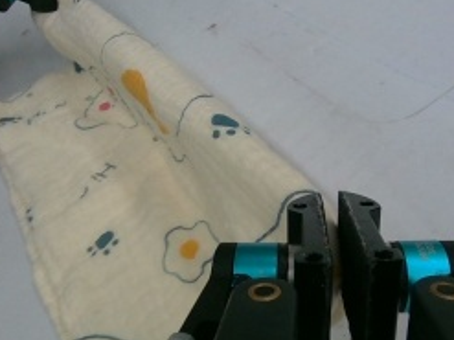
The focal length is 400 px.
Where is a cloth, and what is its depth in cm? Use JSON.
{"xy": [144, 173], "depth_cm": 21.0}
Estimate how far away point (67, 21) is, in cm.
25.8
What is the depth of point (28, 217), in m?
0.222
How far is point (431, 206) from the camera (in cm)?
15.8
